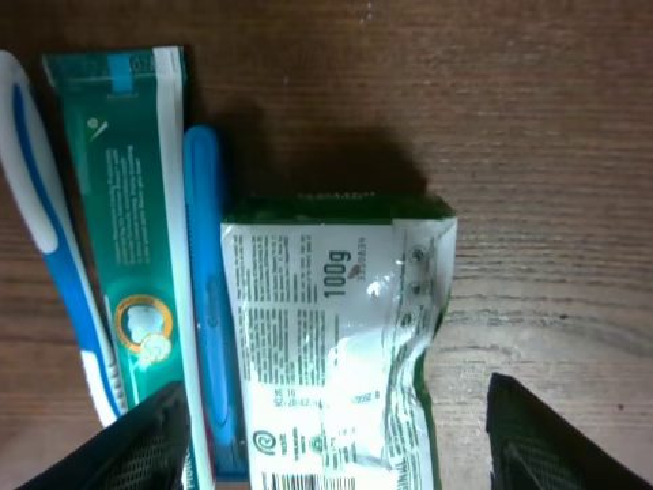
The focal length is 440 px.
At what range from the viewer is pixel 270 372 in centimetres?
10.6

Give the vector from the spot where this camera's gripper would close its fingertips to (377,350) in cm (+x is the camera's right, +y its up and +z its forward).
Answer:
(1.3, 0.9, 1.1)

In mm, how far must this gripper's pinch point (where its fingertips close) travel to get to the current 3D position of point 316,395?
13

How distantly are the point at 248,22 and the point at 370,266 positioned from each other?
0.068 metres

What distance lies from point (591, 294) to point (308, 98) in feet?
0.343

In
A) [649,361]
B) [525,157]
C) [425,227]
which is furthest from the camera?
[649,361]

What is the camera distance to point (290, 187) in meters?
0.124

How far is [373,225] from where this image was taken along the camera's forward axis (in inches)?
3.84

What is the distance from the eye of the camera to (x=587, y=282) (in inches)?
5.34

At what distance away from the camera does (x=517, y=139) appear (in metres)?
0.121

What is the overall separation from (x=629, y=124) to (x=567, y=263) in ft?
0.137

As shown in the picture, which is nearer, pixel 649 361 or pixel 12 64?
pixel 12 64

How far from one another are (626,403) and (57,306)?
0.189 m

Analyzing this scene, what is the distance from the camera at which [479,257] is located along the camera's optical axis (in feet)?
0.434

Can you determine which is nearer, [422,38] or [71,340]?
[422,38]

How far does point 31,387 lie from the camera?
14.4 centimetres

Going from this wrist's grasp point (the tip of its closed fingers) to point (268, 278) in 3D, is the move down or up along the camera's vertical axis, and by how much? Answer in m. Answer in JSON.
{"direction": "up", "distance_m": 0.027}

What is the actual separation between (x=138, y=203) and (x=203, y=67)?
3.9 centimetres

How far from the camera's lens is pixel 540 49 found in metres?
0.114

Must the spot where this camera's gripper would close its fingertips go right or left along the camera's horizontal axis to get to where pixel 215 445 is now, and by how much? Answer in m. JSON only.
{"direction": "left", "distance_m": 0.031}

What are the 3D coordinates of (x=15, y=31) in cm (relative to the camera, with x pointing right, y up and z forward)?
(-7.9, 5.4, 10.9)

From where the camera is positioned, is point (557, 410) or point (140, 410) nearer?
point (140, 410)

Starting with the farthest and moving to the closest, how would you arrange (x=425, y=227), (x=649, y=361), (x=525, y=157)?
(x=649, y=361) > (x=525, y=157) > (x=425, y=227)

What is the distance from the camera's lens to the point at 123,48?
4.37 inches

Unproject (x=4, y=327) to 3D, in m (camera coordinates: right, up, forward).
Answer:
(-0.101, -0.026, 0.136)

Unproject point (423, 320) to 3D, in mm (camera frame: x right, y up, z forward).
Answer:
(23, -18, 106)

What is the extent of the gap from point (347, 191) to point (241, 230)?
3.8cm
